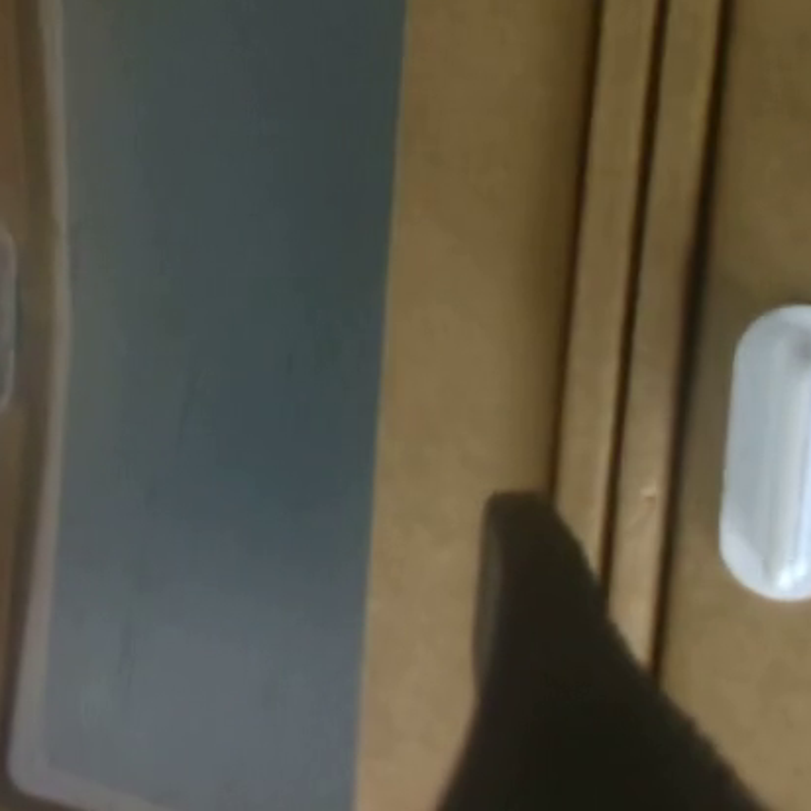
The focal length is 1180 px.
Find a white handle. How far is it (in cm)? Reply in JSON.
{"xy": [790, 446], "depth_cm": 15.2}
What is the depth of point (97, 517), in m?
0.212
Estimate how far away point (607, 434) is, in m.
0.164
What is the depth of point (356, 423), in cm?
18.2
